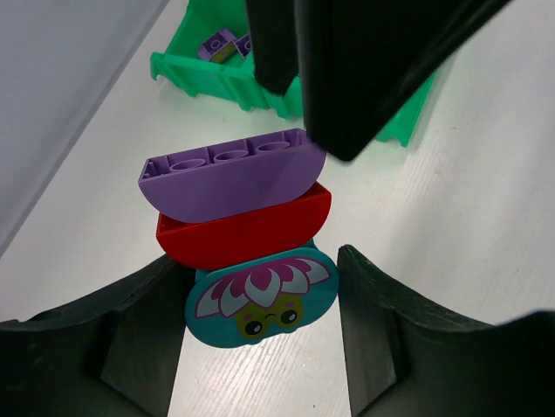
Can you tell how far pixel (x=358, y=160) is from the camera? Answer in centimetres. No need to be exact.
The depth is 37 centimetres.
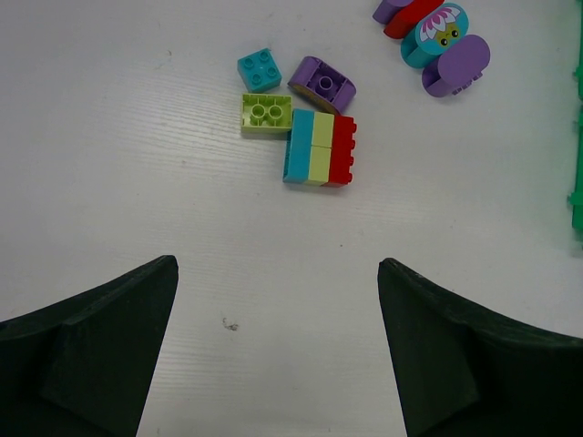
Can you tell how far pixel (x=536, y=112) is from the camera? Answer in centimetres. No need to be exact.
The depth is 40 centimetres.
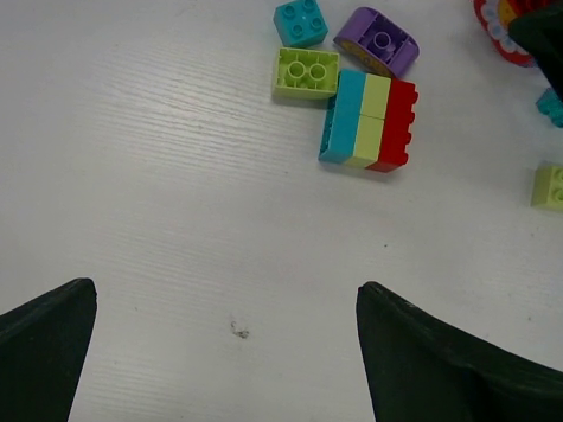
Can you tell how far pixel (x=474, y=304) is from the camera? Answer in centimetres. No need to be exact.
The depth is 38 centimetres.
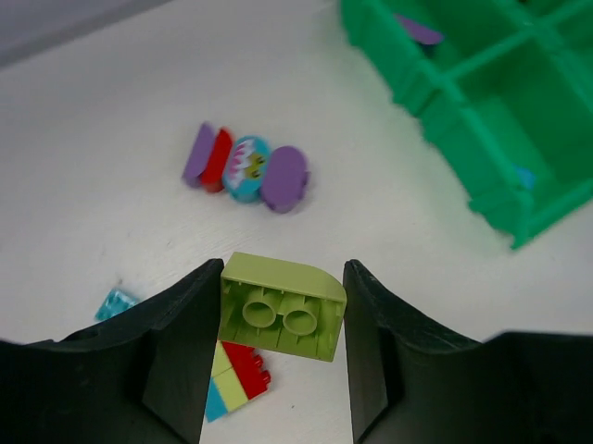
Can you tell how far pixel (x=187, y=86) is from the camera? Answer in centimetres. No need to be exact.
The depth is 41 centimetres.
